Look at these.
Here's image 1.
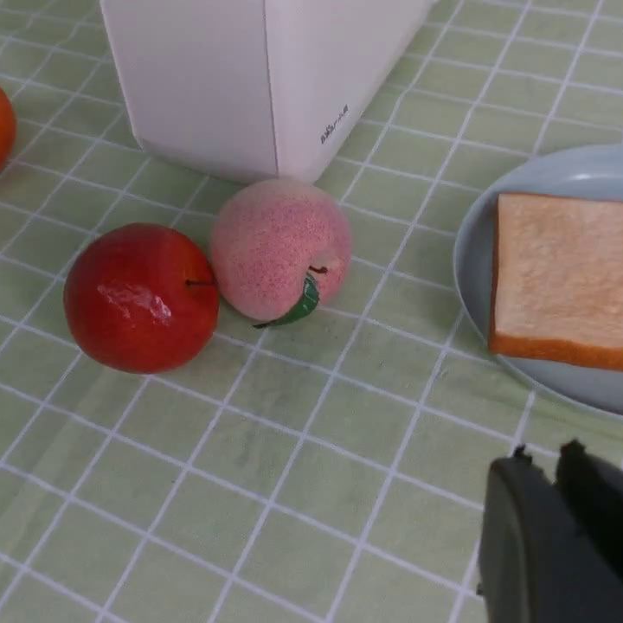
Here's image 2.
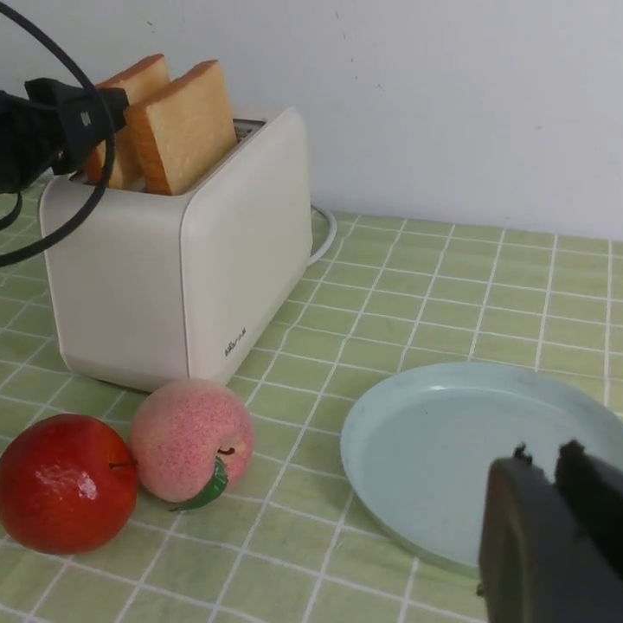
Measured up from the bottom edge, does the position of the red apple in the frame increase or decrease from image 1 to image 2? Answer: decrease
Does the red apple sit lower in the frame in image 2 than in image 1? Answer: yes
